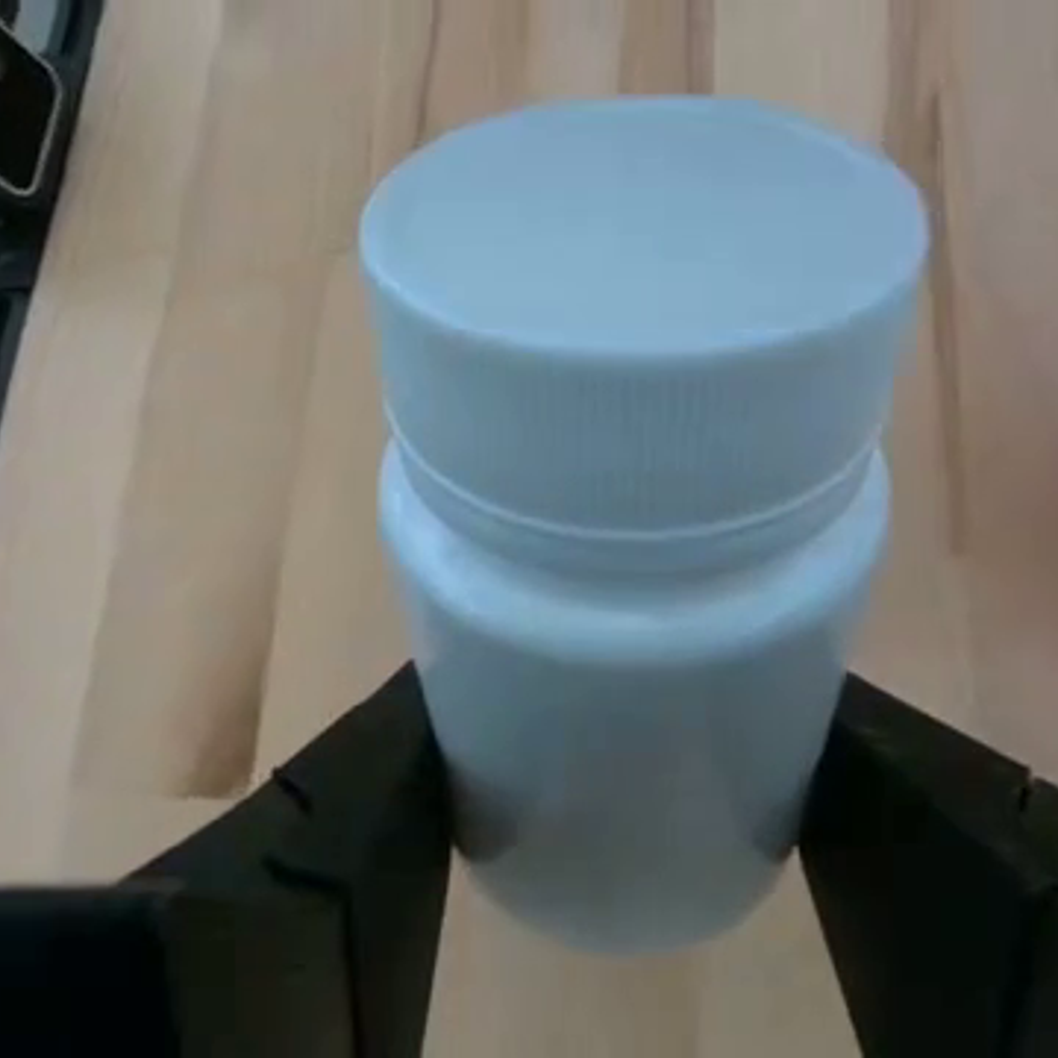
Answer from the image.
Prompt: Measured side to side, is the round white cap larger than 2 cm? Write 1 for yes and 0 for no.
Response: 1

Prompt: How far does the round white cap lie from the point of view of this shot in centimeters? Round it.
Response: 6 cm

